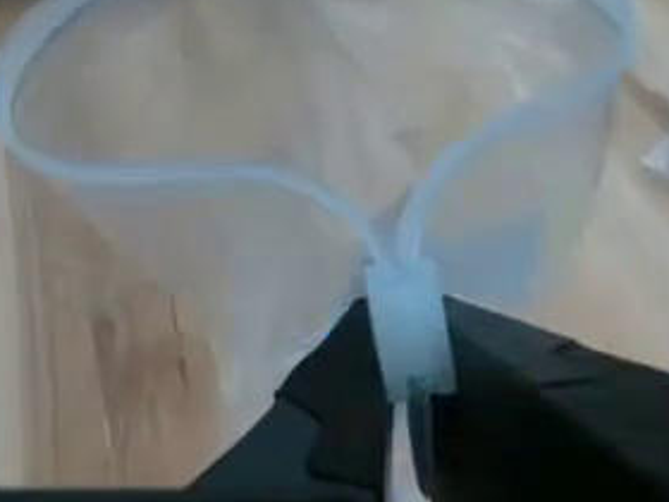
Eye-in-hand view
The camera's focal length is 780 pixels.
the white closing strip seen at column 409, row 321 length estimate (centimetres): 1.6
